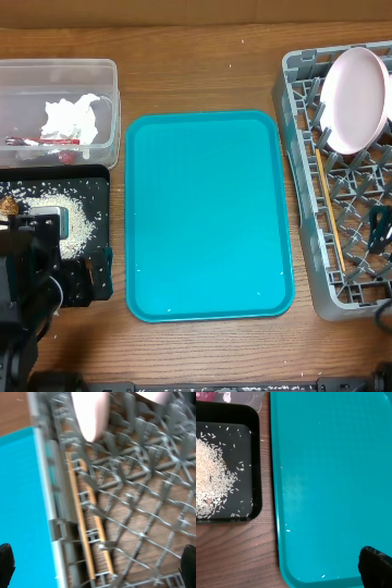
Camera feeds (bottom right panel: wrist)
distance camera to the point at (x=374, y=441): 39 cm
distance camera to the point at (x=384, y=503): 36 cm
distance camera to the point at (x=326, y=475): 33 cm
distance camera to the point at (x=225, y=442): 29 cm
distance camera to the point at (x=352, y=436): 37 cm
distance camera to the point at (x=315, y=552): 30 cm
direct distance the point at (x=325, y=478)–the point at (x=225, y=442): 19 cm
